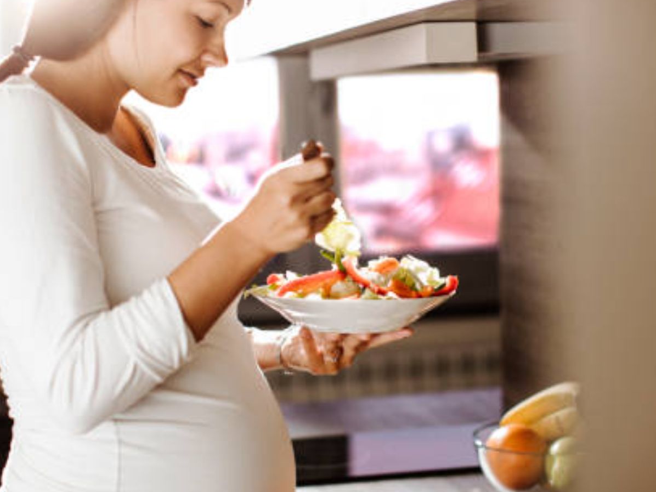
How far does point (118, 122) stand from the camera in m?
1.22

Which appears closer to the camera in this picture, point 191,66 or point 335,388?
point 191,66

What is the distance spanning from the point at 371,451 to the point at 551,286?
0.44 meters

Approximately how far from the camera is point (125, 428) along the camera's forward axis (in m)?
1.02

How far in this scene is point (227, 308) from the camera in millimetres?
1032

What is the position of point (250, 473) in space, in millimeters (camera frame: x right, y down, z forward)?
(-85, 248, 1092)

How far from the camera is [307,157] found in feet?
3.28

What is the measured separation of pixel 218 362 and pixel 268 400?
3.9 inches

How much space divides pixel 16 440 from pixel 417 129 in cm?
268

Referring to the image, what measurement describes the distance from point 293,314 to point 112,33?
414mm

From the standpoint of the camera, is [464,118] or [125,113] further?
[464,118]

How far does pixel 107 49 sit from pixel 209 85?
2.35m

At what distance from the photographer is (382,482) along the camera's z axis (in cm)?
163

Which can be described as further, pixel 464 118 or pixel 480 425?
pixel 464 118

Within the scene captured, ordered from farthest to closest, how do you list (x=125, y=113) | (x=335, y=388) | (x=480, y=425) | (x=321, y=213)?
(x=335, y=388) > (x=480, y=425) > (x=125, y=113) > (x=321, y=213)

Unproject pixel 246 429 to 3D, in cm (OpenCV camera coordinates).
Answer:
(-9, 20, 110)

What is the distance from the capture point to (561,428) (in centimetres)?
142

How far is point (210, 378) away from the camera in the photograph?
1.09 m

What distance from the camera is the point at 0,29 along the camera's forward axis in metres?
3.23

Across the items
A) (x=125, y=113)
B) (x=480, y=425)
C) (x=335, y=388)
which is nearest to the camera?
(x=125, y=113)

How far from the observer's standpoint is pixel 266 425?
113cm

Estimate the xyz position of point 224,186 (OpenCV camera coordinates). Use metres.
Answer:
(-0.15, -0.09, 1.47)

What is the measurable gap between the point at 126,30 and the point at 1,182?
9.8 inches
